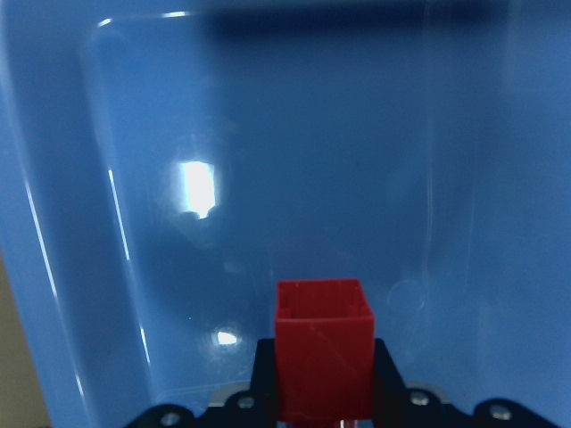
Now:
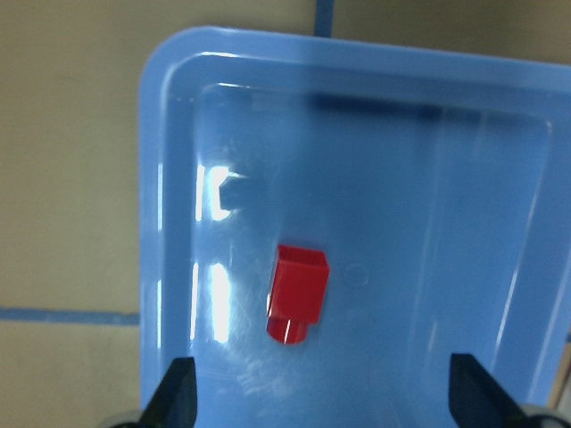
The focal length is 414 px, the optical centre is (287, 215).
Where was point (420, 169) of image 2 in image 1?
[489, 113]
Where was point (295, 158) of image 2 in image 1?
[280, 131]
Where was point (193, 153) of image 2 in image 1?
[100, 156]
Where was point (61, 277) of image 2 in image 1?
out of view
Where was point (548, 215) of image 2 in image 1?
out of view
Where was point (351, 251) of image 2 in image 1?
[394, 265]
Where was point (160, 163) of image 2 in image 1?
[28, 187]
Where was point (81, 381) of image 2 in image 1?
out of view
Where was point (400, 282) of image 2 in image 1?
[475, 295]
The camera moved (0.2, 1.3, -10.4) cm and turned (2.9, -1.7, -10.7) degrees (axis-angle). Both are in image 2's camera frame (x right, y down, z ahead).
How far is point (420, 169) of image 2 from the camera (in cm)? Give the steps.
In image 1: (489, 113)
Lens distortion: small
Without the rotation = (489, 113) rotated by (-2.9, 1.7, 10.7) degrees = (516, 174)
Disparity in x = 516 - 420 = 96 px
Pixels from centre = 516 - 287 = 229 px
Depth = (focal length * move right - pixels from centre * move ahead) / disparity = (414 * 0.2 - 229 * (-10.4)) / 96 = (82.8 - (-2381.6)) / 96 = 2464.4 / 96 = 25.7 cm
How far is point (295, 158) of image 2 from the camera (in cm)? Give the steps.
In image 1: (280, 131)
Lens distortion: small
Without the rotation = (280, 131) rotated by (-2.9, 1.7, 10.7) degrees = (306, 154)
Disparity in x = 306 - 295 = 11 px
Pixels from centre = 306 - 287 = 19 px
Depth = (focal length * move right - pixels from centre * move ahead) / disparity = (414 * 0.2 - 19 * (-10.4)) / 11 = (82.8 - (-197.6)) / 11 = 280.4 / 11 = 25.5 cm
